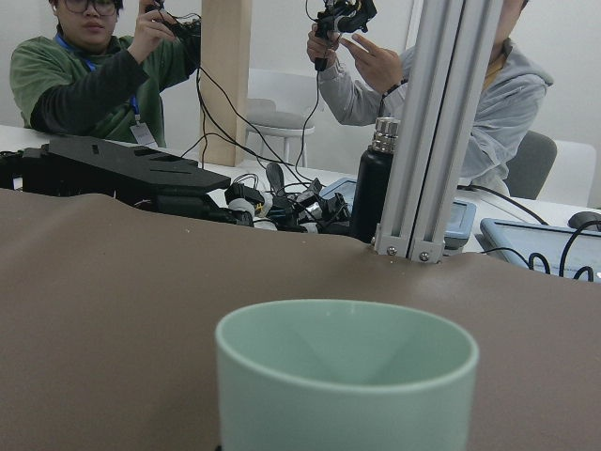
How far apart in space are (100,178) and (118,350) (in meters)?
0.318

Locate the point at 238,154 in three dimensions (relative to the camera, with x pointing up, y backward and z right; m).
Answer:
(0.185, -1.101, -0.159)

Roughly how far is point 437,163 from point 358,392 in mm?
336

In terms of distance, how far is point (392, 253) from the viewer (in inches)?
17.45

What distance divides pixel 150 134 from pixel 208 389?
1.212 m

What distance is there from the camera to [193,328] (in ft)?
1.026

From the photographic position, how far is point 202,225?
1.572 ft

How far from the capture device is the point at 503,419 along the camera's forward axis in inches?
10.38

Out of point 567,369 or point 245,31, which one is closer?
point 567,369

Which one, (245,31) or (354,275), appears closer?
(354,275)

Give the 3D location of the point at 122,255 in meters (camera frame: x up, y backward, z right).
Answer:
(-0.025, -0.398, -0.163)

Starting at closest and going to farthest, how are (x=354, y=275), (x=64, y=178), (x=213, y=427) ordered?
(x=213, y=427) < (x=354, y=275) < (x=64, y=178)

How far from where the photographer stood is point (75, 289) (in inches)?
13.41

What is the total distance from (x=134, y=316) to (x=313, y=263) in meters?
0.172

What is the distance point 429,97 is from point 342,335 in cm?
28.3

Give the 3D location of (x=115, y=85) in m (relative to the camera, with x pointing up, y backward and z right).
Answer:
(0.350, -1.074, -0.457)

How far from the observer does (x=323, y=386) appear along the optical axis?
11.0cm

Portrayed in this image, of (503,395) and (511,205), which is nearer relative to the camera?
(503,395)

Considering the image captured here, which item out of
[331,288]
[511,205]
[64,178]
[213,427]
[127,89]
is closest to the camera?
[213,427]

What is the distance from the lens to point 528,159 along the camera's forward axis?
1.352 metres

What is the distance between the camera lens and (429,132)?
39.9cm

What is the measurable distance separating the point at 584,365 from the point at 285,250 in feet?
0.880

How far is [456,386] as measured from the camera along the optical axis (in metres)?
0.134
